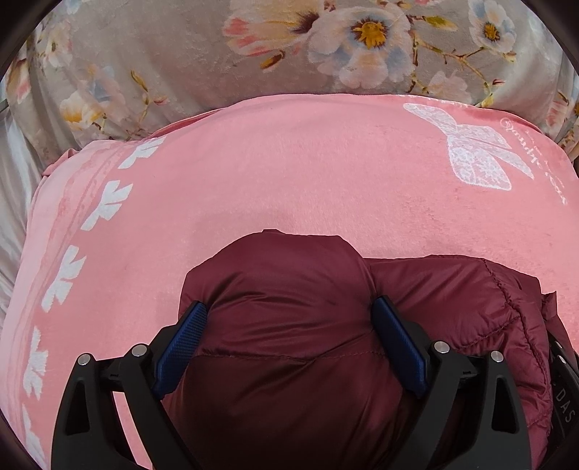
From this vantage point, how far off is the maroon puffer jacket near (289,325)? Answer: Roughly 9.5 cm.
How far away from the viewer does point (269,289) sit? Answer: Maybe 10.1 cm.
How much distance separates the camera from point (427,239)? Answer: It's roughly 16.2 cm from the lens.
Need depth of point (467,148) from the camera. Answer: Close to 23.2 cm.
So how far is point (282,101) from the maroon puffer jacket near (289,325)? Answer: About 39.8 cm apart.
Compute the depth of point (418,102) in camera coordinates. Answer: That's 34.3 cm.
